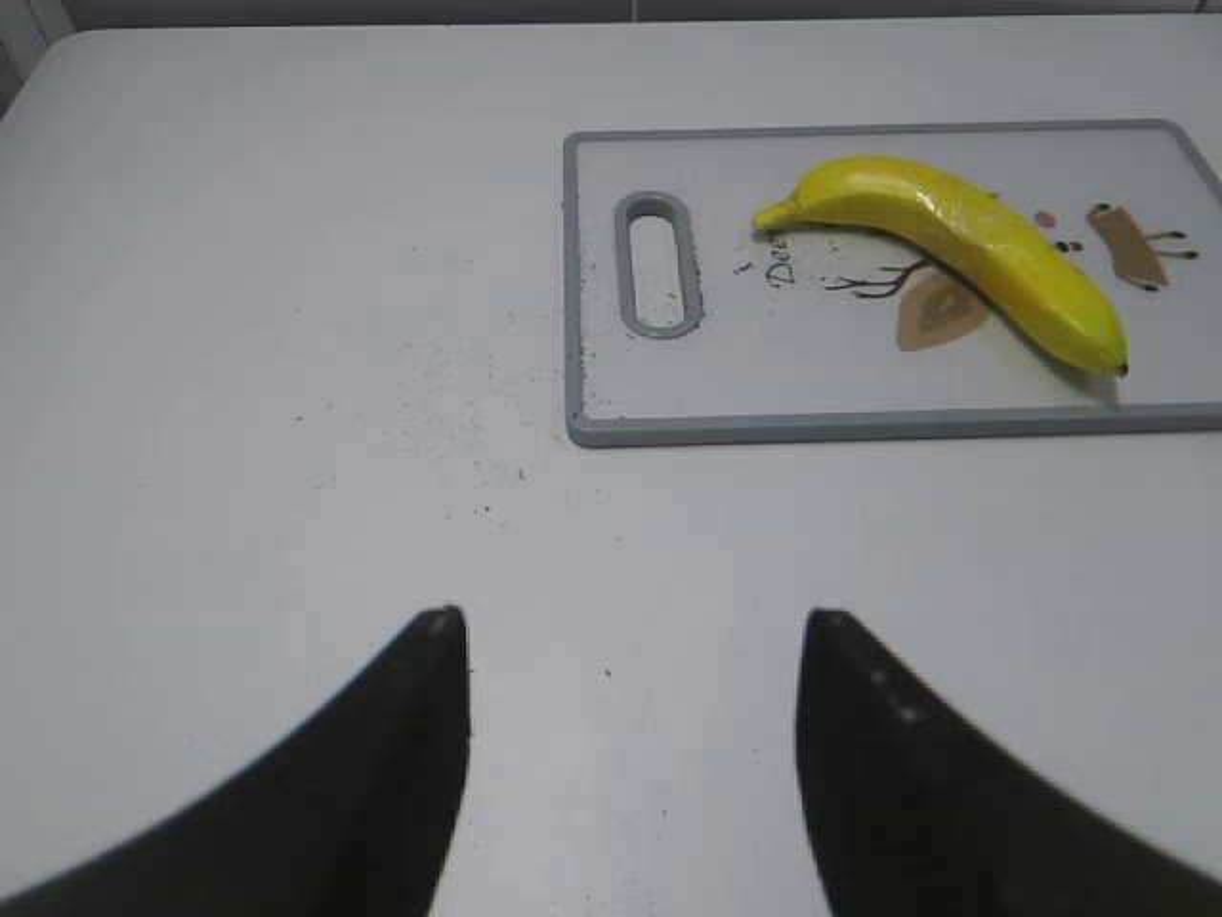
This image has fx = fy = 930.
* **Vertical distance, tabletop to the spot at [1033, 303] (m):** 0.028
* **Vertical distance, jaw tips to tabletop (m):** 0.211
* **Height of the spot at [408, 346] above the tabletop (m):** 0.000
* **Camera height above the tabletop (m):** 0.325
